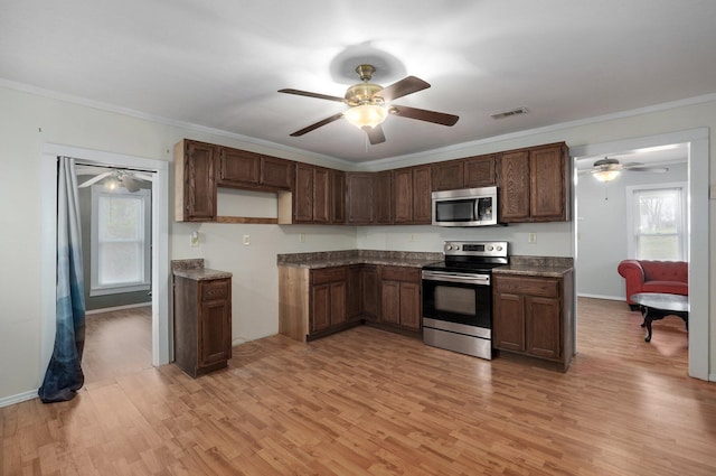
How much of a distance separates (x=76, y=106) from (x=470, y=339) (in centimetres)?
447

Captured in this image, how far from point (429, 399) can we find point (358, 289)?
7.13 ft

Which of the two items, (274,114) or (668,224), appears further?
(668,224)

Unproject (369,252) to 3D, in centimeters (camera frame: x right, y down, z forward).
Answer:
(20, 25, 556)

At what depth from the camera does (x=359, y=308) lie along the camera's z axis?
186 inches

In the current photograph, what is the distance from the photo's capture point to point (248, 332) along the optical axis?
4.13 m

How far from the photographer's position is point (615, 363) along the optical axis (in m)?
3.41

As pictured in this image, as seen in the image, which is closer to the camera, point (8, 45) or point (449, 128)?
point (8, 45)

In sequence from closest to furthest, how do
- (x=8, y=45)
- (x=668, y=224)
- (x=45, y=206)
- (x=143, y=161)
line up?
(x=8, y=45) < (x=45, y=206) < (x=143, y=161) < (x=668, y=224)

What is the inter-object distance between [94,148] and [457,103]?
3379 millimetres

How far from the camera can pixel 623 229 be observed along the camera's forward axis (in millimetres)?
6301

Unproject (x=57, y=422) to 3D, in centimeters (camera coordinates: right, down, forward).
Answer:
(-219, 135, 239)

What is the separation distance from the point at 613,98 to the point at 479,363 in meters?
2.84

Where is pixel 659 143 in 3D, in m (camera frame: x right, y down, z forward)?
(2.93, -0.91, 3.19)

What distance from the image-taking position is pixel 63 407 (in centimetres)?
261

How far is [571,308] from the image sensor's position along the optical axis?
3619 millimetres

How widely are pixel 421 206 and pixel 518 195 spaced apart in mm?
1256

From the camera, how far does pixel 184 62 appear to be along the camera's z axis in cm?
233

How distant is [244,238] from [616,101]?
4183 millimetres

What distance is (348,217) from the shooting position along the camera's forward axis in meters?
5.02

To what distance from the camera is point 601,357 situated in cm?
358

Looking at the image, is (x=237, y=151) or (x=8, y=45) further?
(x=237, y=151)

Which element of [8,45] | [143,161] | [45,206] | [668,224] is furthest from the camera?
[668,224]
